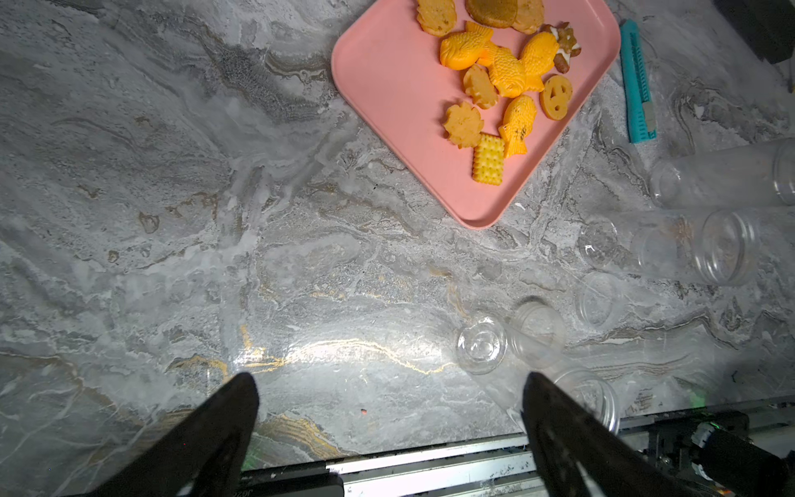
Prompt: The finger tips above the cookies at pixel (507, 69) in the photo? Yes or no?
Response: no

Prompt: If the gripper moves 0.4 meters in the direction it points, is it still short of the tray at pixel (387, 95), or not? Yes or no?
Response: no

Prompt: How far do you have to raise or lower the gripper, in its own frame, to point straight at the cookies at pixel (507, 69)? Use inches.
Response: up by 4.0 inches

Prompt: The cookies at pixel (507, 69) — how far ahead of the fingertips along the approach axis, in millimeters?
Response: approximately 261 millimeters

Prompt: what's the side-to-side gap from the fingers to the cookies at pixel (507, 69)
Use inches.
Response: right by 4.6 inches

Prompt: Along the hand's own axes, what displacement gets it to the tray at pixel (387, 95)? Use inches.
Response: left by 0.2 inches, then up by 3.1 inches, then forward by 9.1 inches

